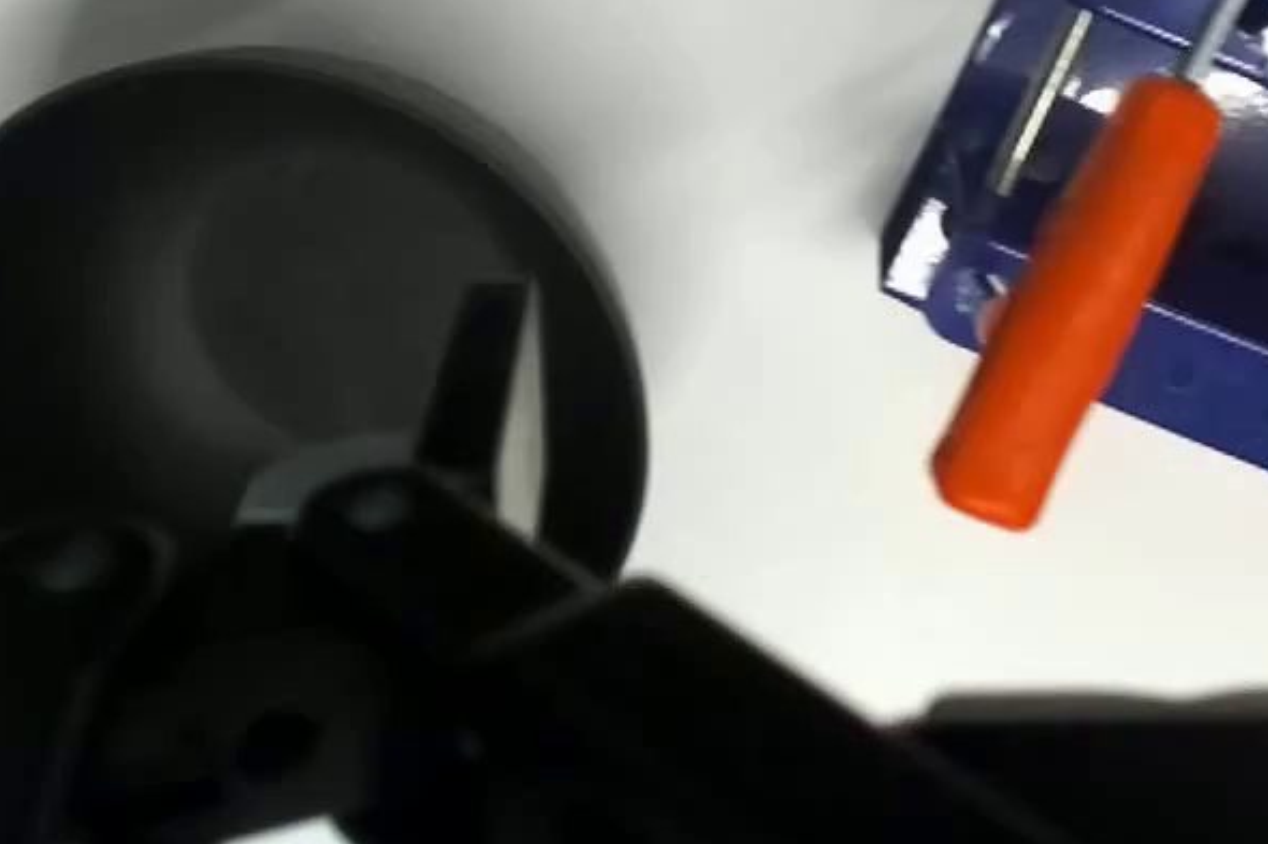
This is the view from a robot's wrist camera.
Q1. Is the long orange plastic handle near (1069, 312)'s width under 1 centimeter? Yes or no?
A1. no

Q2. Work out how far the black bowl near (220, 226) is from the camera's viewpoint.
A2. I'd estimate 43.9 centimeters.

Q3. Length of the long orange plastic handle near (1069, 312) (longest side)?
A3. It's 8.8 centimeters long.

